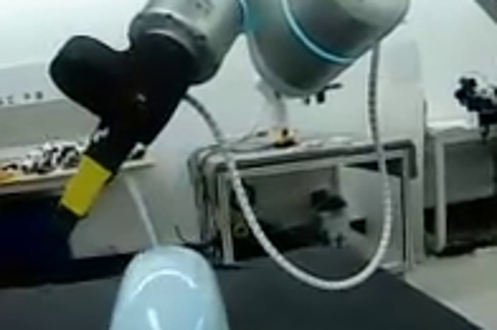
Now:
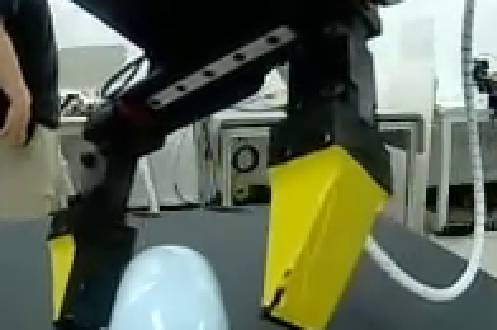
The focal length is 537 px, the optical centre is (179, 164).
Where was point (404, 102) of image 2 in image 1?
[396, 128]
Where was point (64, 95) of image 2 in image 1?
[60, 147]
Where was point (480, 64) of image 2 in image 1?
[467, 83]
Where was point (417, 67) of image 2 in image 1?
[407, 90]
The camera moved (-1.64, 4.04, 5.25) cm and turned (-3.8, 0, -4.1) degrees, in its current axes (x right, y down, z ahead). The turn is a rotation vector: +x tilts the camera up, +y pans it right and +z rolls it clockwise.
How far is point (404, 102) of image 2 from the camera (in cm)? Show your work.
In image 1: (396, 128)
Lens distortion: too large to triangulate
Depth by eye ≈ 282.9 cm
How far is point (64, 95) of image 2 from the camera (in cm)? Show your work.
In image 1: (60, 147)
Lens distortion: small
Without the rotation = (60, 147) rotated by (3.8, 0, 4.1) degrees = (62, 103)
Disparity in y = 103 - 95 = 8 px, too small to triangulate
Depth by eye ≈ 279.4 cm
